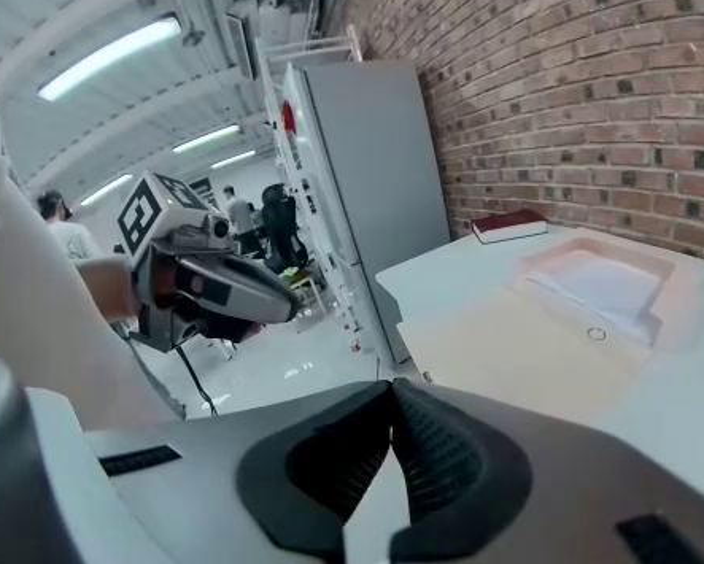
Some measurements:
**the depth at the point at (525, 178)? Answer in a sentence.**
The image puts the point at (525, 178) at a depth of 27.2 inches.

**Tell me the distance from the camera to the point at (307, 40). Answer in a sentence.**
The depth of the point at (307, 40) is 45.1 inches.

**Which one is more distant from the lens: the point at (216, 297) or the point at (420, 453)? Answer in a sentence.**
Checking the point at (216, 297) against the point at (420, 453), the farther from the camera turns out to be the point at (216, 297).

**What's the length of the vector from the point at (525, 178) to the point at (364, 92)? Answer in a sentence.**
The estimated distance from the point at (364, 92) to the point at (525, 178) is 30.0 inches.

**Please tell me whether the point at (364, 92) or the point at (479, 282) is farther from the camera. Answer in a sentence.**
Between the point at (364, 92) and the point at (479, 282), the greater distance from the camera belongs to the point at (364, 92).

**Estimate how far from the lens the point at (413, 112) is. Answer in a sentence.**
In this image, the depth of the point at (413, 112) is roughly 37.2 inches.

**Determine the distance from the point at (216, 297) to the point at (420, 453). Answer in a sentence.**
Measured in 3D, the distance from the point at (216, 297) to the point at (420, 453) is 7.5 inches.

**Distance, the point at (307, 40) to the point at (479, 282)? Answer in a sentence.**
Measured in 3D, the distance from the point at (307, 40) to the point at (479, 282) is 71.2 inches.

